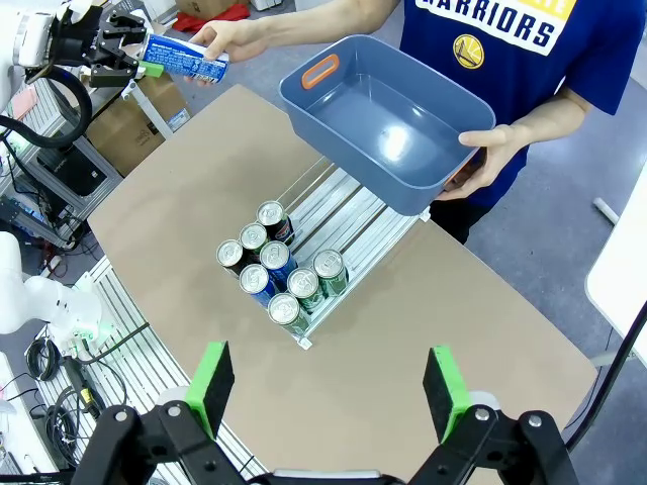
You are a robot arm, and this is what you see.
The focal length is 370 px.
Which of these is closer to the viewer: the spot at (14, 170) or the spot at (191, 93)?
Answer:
spot at (14, 170)
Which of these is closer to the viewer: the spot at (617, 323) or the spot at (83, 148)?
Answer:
spot at (617, 323)
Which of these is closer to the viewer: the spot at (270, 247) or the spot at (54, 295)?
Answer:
spot at (270, 247)
